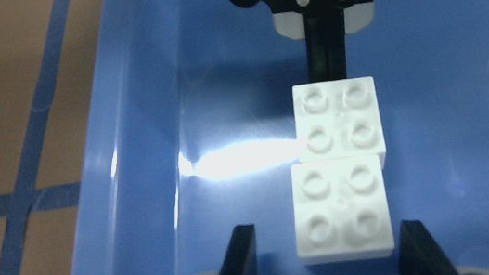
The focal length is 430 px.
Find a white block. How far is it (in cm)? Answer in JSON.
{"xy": [343, 225], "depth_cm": 14.3}
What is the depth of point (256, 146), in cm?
18.1
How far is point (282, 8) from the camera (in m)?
0.156
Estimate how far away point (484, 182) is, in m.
0.162
